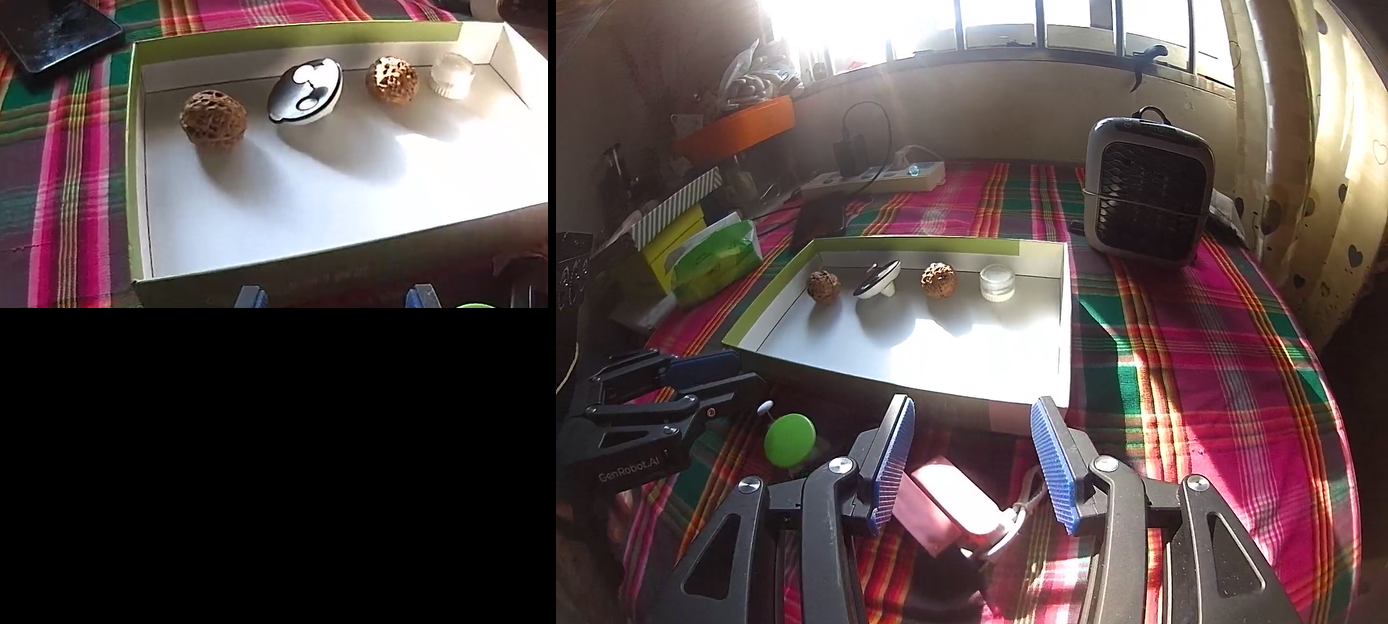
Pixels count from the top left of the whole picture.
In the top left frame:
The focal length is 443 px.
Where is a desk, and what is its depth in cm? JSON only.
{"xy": [34, 214], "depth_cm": 17.2}
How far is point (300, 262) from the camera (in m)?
0.141
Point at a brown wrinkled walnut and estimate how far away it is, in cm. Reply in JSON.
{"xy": [213, 127], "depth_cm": 19.3}
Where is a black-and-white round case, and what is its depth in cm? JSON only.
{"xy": [305, 91], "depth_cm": 22.3}
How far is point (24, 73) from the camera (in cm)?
23.3
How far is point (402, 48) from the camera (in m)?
0.268
